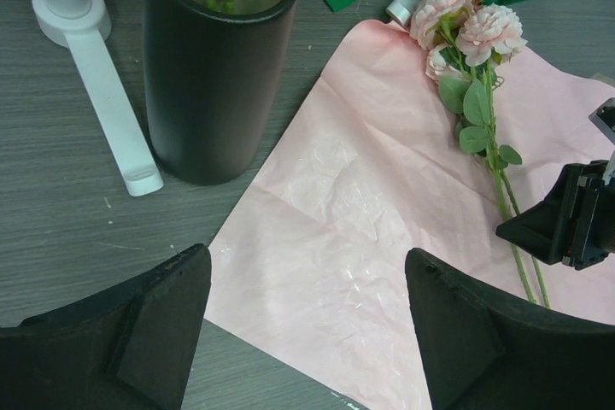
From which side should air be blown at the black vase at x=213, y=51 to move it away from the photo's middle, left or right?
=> right
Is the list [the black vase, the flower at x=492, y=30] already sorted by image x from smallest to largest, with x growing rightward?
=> yes
